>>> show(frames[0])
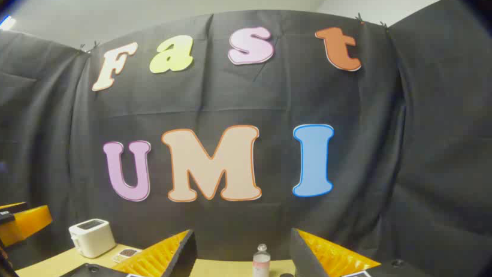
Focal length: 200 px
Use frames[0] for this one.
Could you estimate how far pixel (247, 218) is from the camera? 69.5 cm
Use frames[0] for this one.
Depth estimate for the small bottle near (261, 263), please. 51.8 cm
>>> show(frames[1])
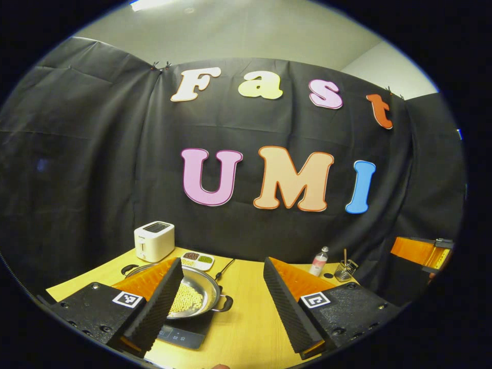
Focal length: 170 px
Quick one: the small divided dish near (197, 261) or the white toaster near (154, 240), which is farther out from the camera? the small divided dish
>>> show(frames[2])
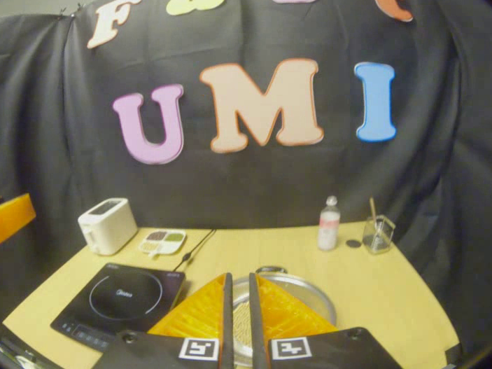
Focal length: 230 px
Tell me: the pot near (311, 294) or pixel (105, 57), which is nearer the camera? the pot near (311, 294)
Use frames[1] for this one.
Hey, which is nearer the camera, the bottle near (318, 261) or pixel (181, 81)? the bottle near (318, 261)
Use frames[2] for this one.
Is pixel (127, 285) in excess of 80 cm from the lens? nope
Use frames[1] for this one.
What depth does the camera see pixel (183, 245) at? 78.8 cm
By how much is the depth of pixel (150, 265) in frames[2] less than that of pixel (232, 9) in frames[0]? 16.4 cm
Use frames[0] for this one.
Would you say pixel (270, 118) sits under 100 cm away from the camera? yep
